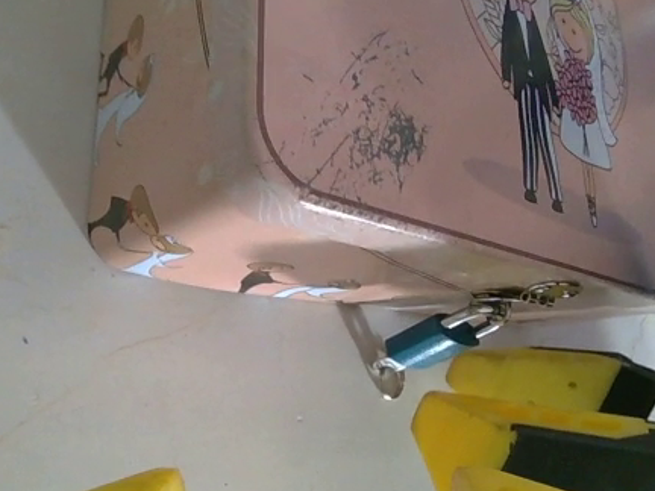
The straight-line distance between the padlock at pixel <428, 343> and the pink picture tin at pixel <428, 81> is 9.7 cm.
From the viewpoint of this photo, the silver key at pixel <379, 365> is 23.3 cm away.
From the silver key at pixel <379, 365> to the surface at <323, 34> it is 14.2 cm.
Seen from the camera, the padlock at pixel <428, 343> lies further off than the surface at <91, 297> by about 4.5 cm.
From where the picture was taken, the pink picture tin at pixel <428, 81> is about 14.8 cm away.
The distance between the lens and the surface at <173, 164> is 13.0 cm.
